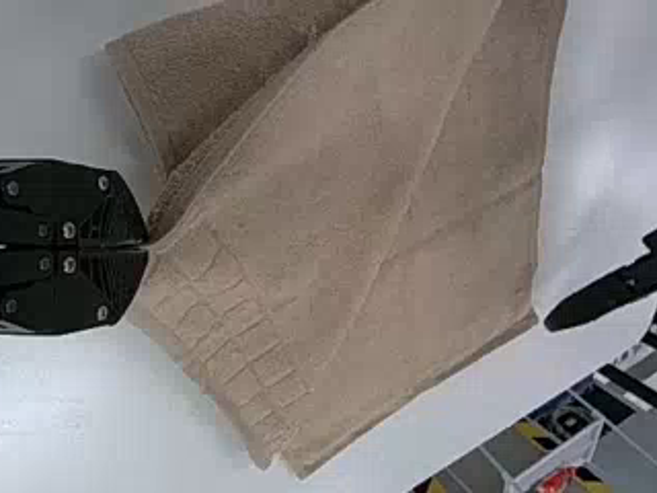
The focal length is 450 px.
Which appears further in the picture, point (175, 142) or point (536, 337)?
point (536, 337)

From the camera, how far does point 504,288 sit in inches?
19.50

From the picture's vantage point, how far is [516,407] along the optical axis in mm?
646

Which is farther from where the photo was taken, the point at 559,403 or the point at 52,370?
the point at 559,403

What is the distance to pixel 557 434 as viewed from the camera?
2.283 metres

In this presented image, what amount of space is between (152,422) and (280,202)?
194 millimetres

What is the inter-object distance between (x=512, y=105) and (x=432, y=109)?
9.7cm

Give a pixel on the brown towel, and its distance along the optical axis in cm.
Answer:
[430, 237], 40.4 cm

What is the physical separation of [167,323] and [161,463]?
14.0cm

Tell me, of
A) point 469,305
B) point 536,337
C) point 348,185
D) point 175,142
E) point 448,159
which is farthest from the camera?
point 536,337

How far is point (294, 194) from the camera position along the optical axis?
306mm

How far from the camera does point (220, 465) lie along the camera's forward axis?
0.387m

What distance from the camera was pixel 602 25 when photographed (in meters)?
0.409

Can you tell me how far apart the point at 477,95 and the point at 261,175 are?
195 millimetres

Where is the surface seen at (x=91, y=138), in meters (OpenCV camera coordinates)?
(-0.128, -0.058, 0.230)

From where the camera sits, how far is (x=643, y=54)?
0.459 m

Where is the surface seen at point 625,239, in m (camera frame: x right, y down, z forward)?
(0.385, -0.009, 0.607)

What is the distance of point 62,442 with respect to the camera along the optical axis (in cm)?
29.6
